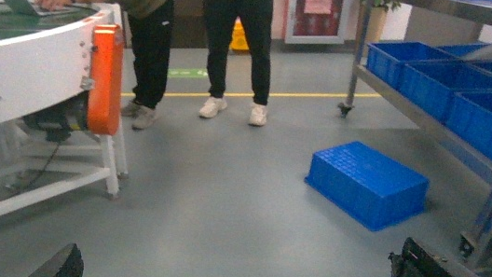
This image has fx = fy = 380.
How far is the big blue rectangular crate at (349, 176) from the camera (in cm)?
174.9
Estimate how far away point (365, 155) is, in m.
1.909
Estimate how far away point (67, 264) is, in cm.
9.1
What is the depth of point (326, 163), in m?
1.851
